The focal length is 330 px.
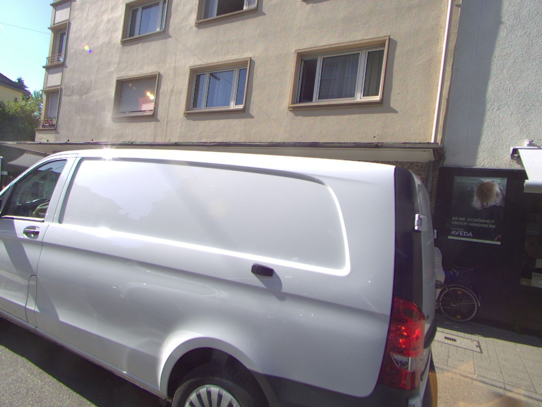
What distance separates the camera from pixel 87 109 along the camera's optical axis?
13.1m

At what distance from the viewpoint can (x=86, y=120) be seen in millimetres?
13102

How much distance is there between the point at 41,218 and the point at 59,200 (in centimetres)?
36

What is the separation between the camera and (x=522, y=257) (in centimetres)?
608

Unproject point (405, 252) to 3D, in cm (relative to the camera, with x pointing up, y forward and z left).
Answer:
(-21, 153, -61)

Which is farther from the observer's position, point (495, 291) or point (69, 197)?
point (495, 291)

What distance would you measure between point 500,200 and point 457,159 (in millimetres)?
1041

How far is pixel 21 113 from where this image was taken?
3567 cm

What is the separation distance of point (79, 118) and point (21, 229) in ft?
40.6

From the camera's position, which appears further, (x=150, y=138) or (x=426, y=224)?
(x=150, y=138)

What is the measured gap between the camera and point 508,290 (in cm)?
617

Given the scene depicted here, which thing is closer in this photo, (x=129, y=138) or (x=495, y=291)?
(x=495, y=291)

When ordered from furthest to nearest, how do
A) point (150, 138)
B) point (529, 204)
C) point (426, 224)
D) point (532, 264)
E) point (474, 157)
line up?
1. point (150, 138)
2. point (532, 264)
3. point (474, 157)
4. point (529, 204)
5. point (426, 224)

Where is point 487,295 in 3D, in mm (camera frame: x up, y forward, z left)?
(-1638, 6297, -3988)

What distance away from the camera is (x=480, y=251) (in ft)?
20.7

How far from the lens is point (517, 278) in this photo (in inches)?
240

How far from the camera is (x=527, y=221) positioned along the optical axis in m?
6.14

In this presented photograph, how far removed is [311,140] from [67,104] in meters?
11.3

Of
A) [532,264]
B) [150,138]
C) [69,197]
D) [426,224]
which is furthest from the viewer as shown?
[150,138]

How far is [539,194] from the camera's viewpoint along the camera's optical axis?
183 inches

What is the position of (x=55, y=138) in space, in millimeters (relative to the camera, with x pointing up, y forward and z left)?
(2668, 14102, 9318)

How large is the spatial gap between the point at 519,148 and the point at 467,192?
1080 mm

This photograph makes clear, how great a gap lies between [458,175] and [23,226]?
7.02 metres
